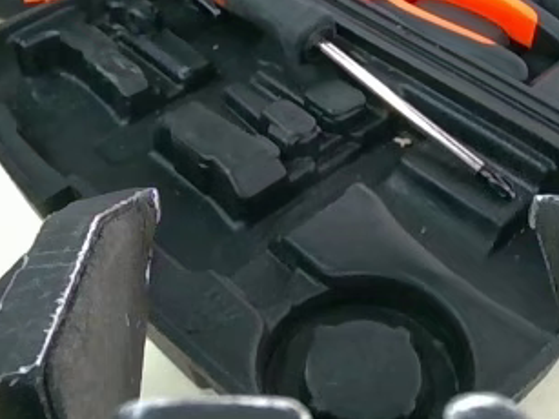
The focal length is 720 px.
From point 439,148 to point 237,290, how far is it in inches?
3.57

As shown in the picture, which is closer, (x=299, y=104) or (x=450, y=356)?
(x=450, y=356)

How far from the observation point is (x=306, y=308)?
0.689 ft

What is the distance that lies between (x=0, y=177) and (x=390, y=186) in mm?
150

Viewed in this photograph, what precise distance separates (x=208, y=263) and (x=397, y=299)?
0.201ft

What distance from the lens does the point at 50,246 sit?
0.074 m

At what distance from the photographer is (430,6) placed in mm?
311

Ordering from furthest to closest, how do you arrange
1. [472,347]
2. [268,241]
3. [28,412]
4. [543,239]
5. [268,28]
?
[268,28], [268,241], [472,347], [543,239], [28,412]

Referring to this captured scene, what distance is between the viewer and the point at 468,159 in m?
0.242

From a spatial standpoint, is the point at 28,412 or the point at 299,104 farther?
the point at 299,104

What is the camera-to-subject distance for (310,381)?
192 mm

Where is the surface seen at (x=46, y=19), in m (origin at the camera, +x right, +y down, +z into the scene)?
(-0.100, -0.083, 0.311)

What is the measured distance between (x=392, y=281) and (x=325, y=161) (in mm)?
63

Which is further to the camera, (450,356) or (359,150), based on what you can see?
(359,150)

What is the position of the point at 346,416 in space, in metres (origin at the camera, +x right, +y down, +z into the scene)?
(0.017, 0.053, 0.184)

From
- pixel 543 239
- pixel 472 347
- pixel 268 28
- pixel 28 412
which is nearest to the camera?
pixel 28 412

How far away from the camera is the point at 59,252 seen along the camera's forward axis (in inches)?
2.88

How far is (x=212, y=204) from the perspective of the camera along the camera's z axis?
251 millimetres

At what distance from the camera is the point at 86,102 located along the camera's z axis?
29.6cm

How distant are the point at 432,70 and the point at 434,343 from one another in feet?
0.373

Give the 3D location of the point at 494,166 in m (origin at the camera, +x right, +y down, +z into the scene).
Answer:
(0.075, -0.015, 0.246)

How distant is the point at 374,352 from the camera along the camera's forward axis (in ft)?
0.644
